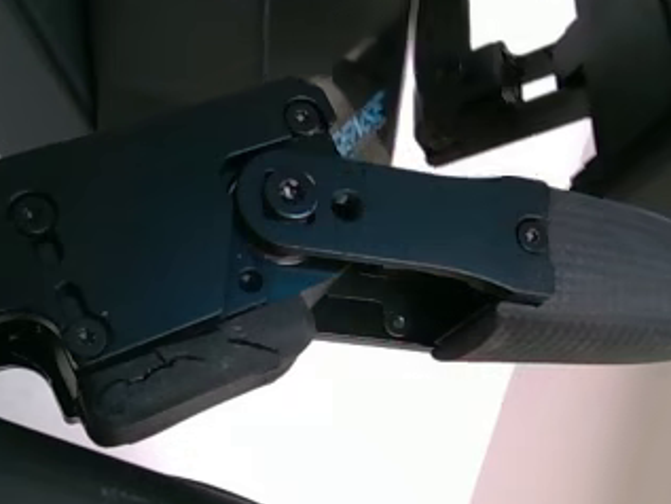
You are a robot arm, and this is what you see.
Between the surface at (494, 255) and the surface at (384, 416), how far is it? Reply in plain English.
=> In the real scene, the surface at (384, 416) and the surface at (494, 255) are separated by 0.412 metres, point to point.
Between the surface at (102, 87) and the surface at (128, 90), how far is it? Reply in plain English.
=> In the real scene, the surface at (128, 90) and the surface at (102, 87) are separated by 0.007 metres, point to point.
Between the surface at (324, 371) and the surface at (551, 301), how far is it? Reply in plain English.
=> In the real scene, the surface at (551, 301) and the surface at (324, 371) are separated by 0.321 metres, point to point.
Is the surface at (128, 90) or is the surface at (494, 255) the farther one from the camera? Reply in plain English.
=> Between the surface at (128, 90) and the surface at (494, 255), the one lying at greater depth is the surface at (128, 90).
